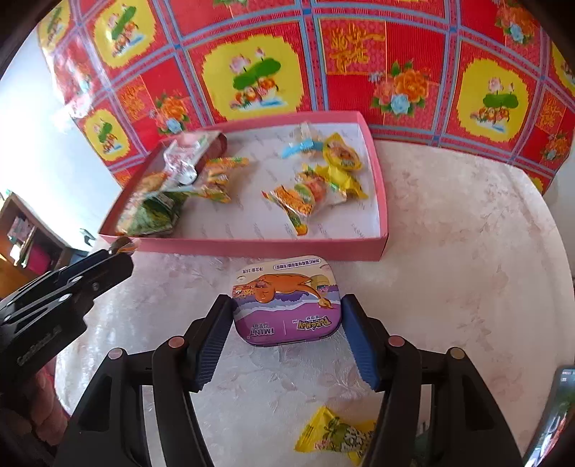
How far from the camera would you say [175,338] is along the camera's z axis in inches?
2.88

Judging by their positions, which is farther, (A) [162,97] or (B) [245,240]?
(A) [162,97]

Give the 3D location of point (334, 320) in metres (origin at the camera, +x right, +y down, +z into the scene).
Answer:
(0.024, 0.041, 0.105)

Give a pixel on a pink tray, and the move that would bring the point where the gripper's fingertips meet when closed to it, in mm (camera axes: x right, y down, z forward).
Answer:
[259, 248], offset (-20, -31, 15)

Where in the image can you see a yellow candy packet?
[334,435]

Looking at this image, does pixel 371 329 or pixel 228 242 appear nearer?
pixel 371 329

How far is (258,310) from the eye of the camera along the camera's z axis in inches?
4.34

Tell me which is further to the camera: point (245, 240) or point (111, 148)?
point (111, 148)

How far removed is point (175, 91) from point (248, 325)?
282 mm

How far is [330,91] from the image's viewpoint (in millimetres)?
195

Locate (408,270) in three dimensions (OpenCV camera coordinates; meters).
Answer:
(0.085, 0.022, 0.138)

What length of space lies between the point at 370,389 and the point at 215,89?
0.317 metres

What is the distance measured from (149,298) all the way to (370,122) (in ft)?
0.954

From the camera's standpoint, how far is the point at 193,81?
0.642 ft

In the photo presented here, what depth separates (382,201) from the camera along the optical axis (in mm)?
139

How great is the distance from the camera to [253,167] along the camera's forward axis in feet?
0.735

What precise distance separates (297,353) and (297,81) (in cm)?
24.9

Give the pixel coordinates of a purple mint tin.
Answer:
[288,305]

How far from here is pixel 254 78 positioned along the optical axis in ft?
0.632

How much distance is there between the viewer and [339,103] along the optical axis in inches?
8.10
